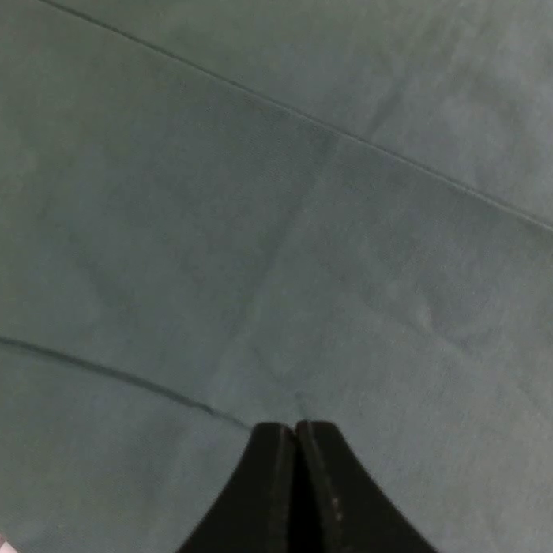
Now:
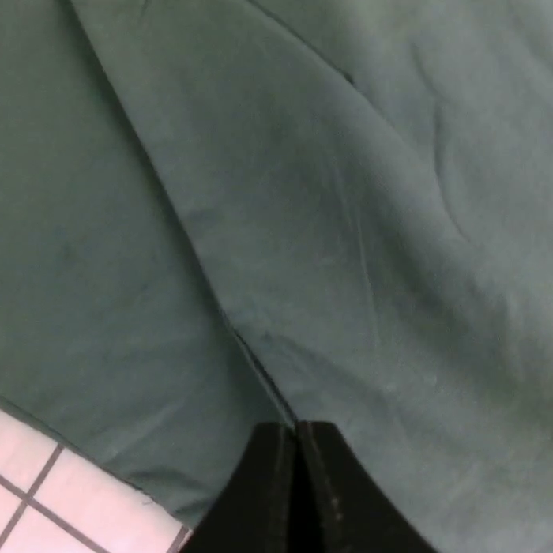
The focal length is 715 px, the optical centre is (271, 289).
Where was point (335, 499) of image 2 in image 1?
on the gripper
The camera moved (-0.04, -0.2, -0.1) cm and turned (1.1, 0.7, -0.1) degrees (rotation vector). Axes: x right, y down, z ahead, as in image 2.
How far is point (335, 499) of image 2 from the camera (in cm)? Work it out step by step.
Same point in image 1: it moves with the camera, so can't triangulate
Depth: about 8.9 cm
